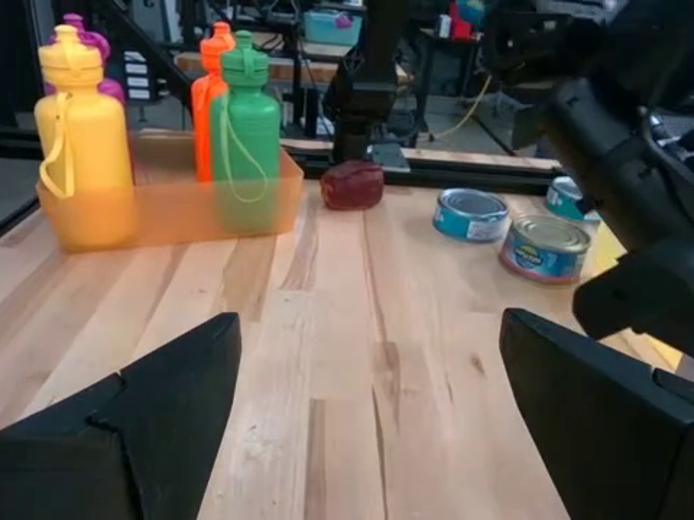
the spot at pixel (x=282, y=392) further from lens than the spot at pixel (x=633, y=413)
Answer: yes
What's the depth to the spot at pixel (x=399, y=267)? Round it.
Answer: approx. 0.48 m
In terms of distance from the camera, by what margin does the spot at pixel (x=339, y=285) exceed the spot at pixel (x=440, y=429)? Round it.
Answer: approx. 0.14 m
